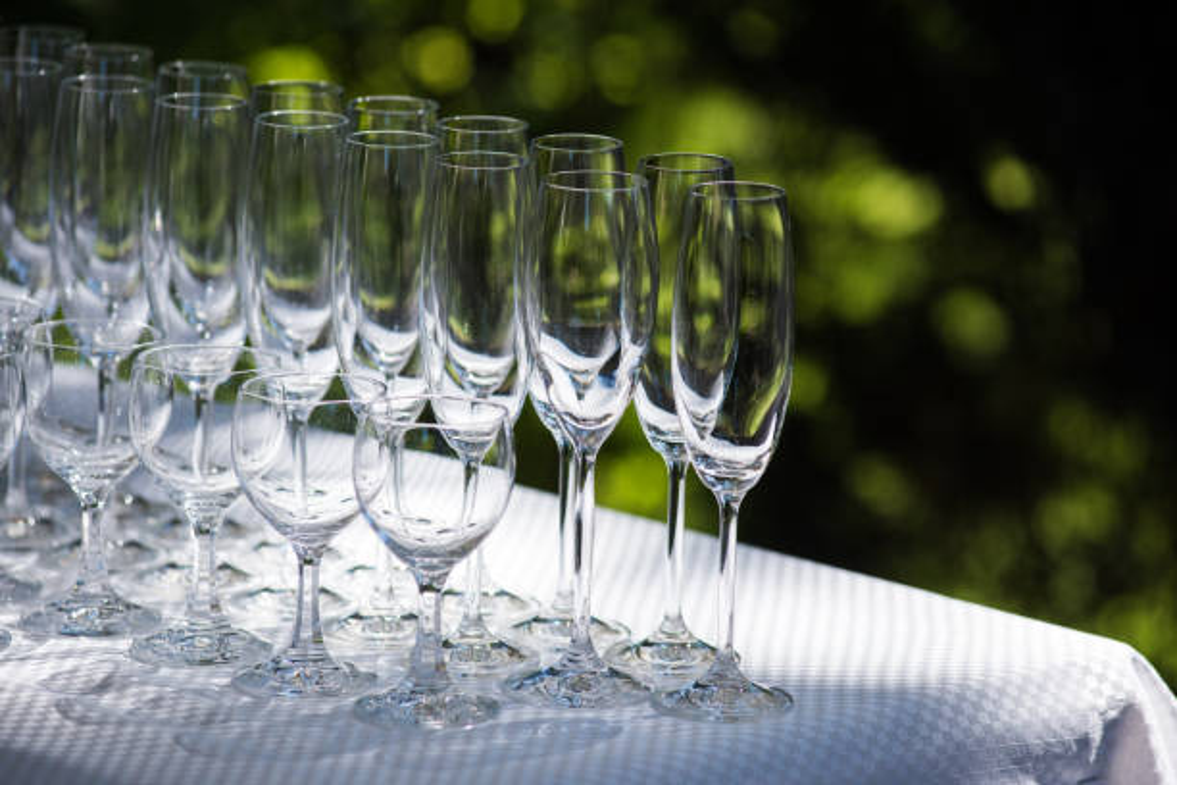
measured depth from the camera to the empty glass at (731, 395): 110.0 cm.
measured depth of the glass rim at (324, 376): 113.4 cm.
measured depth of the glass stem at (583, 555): 116.7 cm.
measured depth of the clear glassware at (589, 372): 112.3 cm.
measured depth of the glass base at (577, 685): 114.5 cm.
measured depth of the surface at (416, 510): 107.9 cm.
